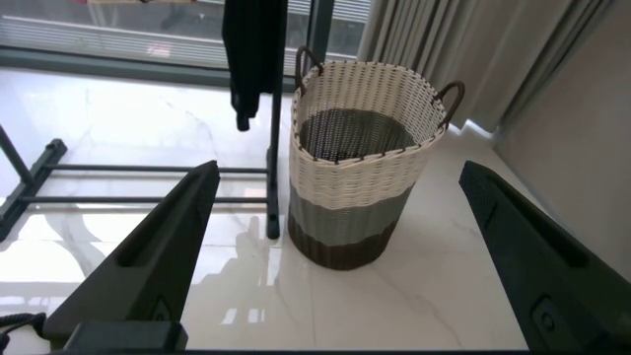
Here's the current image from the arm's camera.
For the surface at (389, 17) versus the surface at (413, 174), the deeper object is the surface at (389, 17).
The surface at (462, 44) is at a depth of 137.1 cm.
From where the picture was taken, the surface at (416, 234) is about 110.9 cm away.
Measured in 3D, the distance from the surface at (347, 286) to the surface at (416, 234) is 33.6 cm.
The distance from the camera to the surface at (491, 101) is 156.7 cm.
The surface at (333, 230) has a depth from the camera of 80.7 cm.
